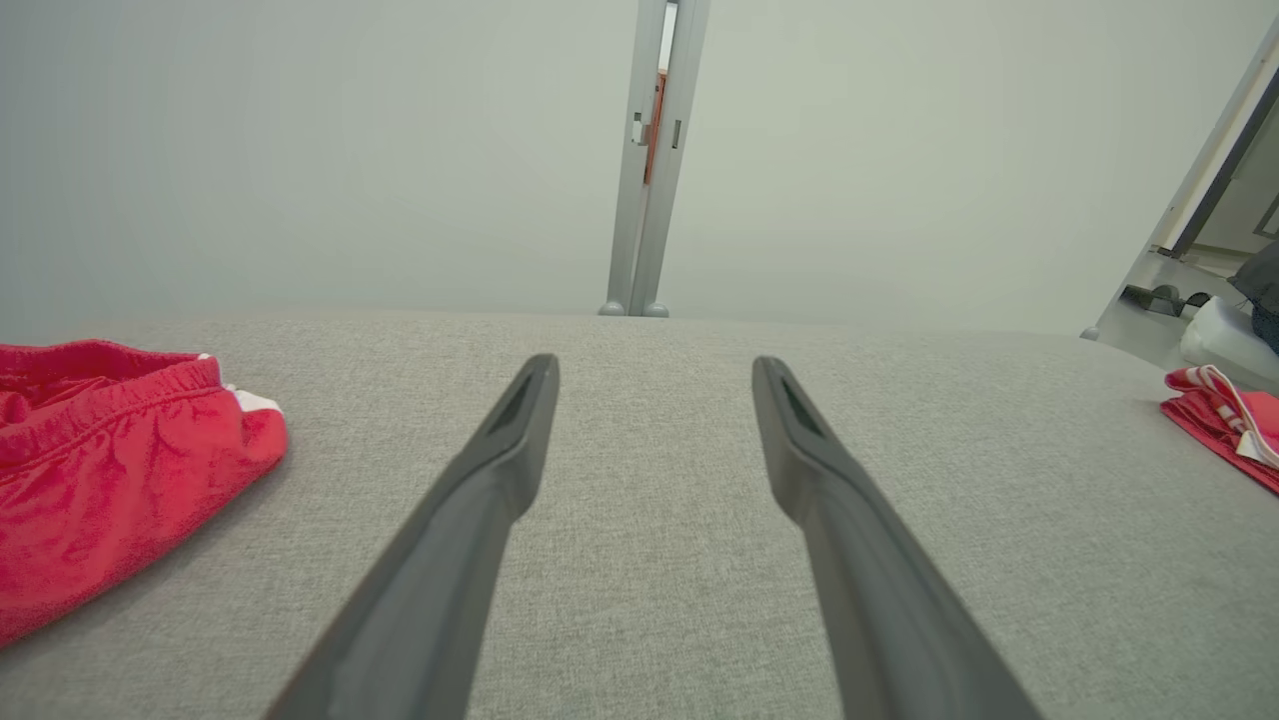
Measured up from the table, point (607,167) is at 56mm.
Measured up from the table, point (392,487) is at 0mm.
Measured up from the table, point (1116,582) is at 0mm.
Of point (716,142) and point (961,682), point (716,142) is lower.
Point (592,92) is 140mm above the table.
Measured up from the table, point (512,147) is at 69mm.
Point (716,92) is 159mm above the table.
